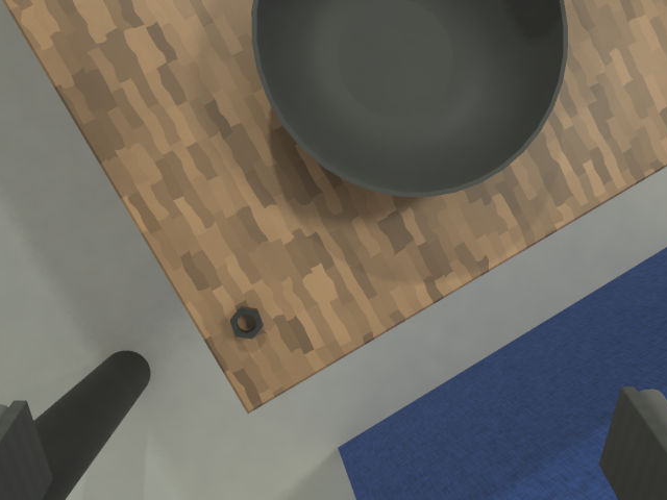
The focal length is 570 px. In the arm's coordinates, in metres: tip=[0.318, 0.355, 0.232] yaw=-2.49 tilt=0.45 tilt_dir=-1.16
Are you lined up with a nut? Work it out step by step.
Nut: pixel (246, 332)
Going straight down, the gripper lands at: (274, 271)
Error right in the image ≈ -0.020 m
Error up in the image ≈ -0.040 m
Image right, in the arm's axes = (cos(yaw), sin(yaw)) = (cos(-2.49), sin(-2.49)) = (-0.795, -0.606)
Image up, in the arm's axes = (-sin(yaw), cos(yaw)) = (0.606, -0.795)
Move = error right × image right + error up × image up = -0.020 × (-0.795, -0.606) + (-0.040) × (0.606, -0.795) = (-0.008, 0.044) m
Goal = tip + move = (0.318, 0.355) + (-0.008, 0.044) = (0.310, 0.399) m
Distance to move = √((-0.008)² + 0.044²) = 0.045 m
Lined up (within 0.02 m)? 0.045 ≥ 0.02, so no
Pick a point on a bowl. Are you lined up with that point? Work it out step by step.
Bowl: pixel (412, 84)
Going straight down, the gripper lands at: (274, 271)
Error right in the image ≈ 0.097 m
Error up in the image ≈ 0.126 m
Image right, in the arm's axes = (cos(yaw), sin(yaw)) = (cos(-2.49), sin(-2.49)) = (-0.795, -0.606)
Image up, in the arm's axes = (-sin(yaw), cos(yaw)) = (0.606, -0.795)
Move = error right × image right + error up × image up = 0.097 × (-0.795, -0.606) + 0.126 × (0.606, -0.795) = (-0.001, -0.159) m
Goal = tip + move = (0.318, 0.355) + (-0.001, -0.159) = (0.317, 0.196) m
Distance to move = √((-0.001)² + (-0.159)²) = 0.159 m
Lined up (within 0.02 m)? 0.159 ≥ 0.02, so no
